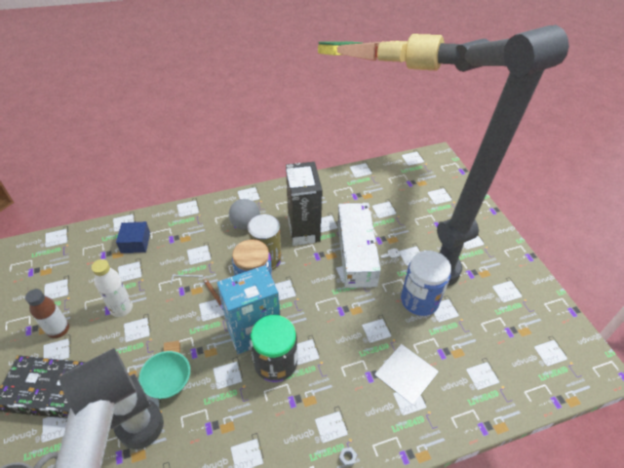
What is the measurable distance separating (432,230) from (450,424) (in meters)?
0.465

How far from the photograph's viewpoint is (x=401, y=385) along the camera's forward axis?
0.939 m

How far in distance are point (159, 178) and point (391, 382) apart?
64.95 inches

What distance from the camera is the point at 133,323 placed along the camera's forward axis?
3.362ft

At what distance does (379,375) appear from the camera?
3.123ft

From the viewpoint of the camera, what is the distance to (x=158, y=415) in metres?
0.866

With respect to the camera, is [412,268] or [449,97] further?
[449,97]

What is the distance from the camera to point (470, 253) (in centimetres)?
115.5

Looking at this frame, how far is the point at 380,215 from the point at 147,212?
0.573 meters

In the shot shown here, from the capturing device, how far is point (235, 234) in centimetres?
118.5

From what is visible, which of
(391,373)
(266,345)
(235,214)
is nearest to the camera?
(266,345)

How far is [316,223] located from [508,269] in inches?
17.48

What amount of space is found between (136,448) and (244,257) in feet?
1.245

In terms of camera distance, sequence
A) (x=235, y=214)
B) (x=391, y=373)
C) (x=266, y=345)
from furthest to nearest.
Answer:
(x=235, y=214) > (x=391, y=373) > (x=266, y=345)

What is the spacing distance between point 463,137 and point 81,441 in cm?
228.6

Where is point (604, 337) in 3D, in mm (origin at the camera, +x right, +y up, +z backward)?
(983, -348, -1678)

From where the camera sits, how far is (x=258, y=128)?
98.89 inches

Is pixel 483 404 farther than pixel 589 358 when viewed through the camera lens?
No

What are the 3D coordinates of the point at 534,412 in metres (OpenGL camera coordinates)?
(0.405, -0.326, -0.910)

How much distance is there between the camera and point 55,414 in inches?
34.82

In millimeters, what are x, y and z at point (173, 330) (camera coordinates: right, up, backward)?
(-282, -195, -1015)

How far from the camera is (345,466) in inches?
33.27

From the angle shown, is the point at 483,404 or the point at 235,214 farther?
the point at 235,214
